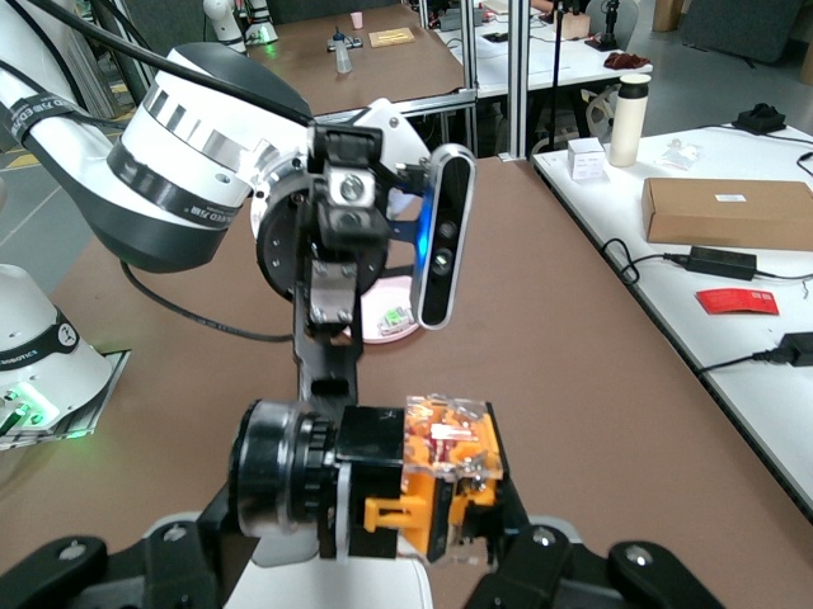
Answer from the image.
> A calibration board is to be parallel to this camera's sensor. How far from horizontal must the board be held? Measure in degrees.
51
